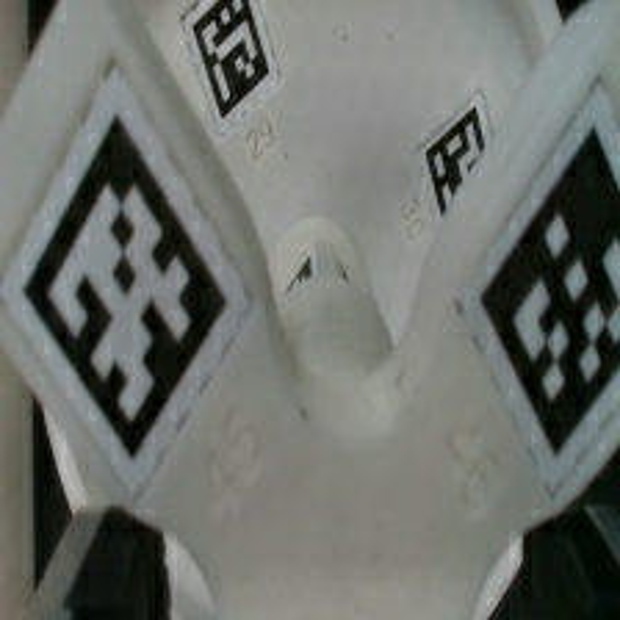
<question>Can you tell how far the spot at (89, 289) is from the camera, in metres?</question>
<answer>Depth: 0.061 m.</answer>
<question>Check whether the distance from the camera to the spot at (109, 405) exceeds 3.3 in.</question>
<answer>No</answer>
